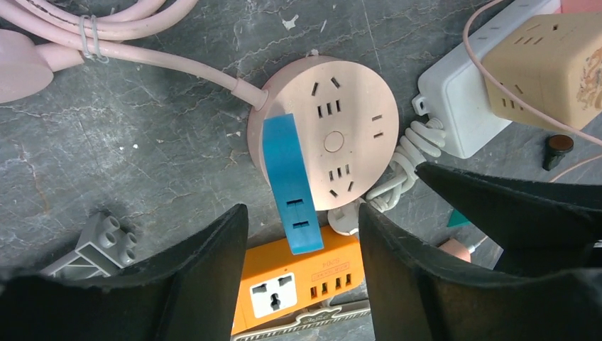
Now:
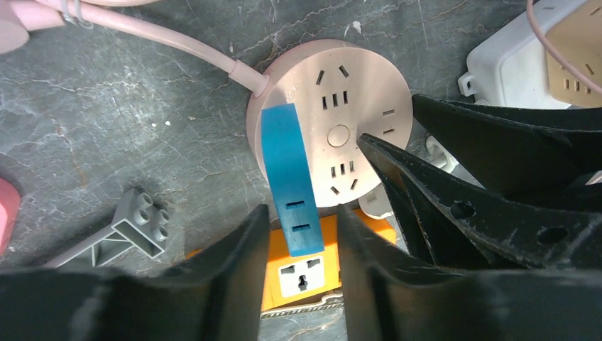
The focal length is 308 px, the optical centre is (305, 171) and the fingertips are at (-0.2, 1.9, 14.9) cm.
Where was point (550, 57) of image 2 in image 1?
[487, 80]
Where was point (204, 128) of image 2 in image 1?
[173, 150]
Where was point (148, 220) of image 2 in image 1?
[115, 243]
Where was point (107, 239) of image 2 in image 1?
[70, 265]
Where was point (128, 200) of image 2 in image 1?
[94, 224]
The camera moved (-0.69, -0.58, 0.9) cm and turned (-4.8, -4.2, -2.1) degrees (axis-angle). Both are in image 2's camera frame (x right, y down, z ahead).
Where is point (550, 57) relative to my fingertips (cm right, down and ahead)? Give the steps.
In image 1: (487, 80)
Lens distortion: small
With the camera's turn undone = (487, 80) rotated by (4.8, 4.2, 2.1) degrees = (529, 54)
Shift in x = 529 − 550 = -21 px
Pixels from centre = 529 − 305 = 224 px
Depth = (focal length × move right − pixels from centre × move ahead) / shift = (308 × (-0.69) − 224 × 0.9) / (-21) = (-212.52 − 201.6) / (-21) = -414.12 / (-21) = 19.7 cm
Right of the camera ≈ 15.8 cm
Down from the camera ≈ -7.4 cm
Offset = (right, down, depth) − fingertips = (15.8, -7.4, 19.7) − (-0.2, 1.9, 14.9) = (16.0, -9.3, 4.8) cm
Is that point where the fingertips would close? no
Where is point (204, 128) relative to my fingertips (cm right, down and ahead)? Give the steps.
In image 1: (173, 150)
Lens distortion: small
With the camera's turn undone = (173, 150) rotated by (4.8, 4.2, 2.1) degrees = (199, 120)
Shift in y = 120 − 128 = -8 px, too small to triangulate
Depth ≈ 18.4 cm
Right of the camera = (x − centre x) × depth / focal length = (204 − 305) × 18.4 / 308 = -6.0 cm
Down from the camera = (y − centre y) × depth / focal length = (128 − 171) × 18.4 / 308 = -2.6 cm
Offset = (right, down, depth) − fingertips = (-6.0, -2.6, 18.4) − (-0.2, 1.9, 14.9) = (-5.8, -4.5, 3.5) cm
Is that point where the fingertips would close? no
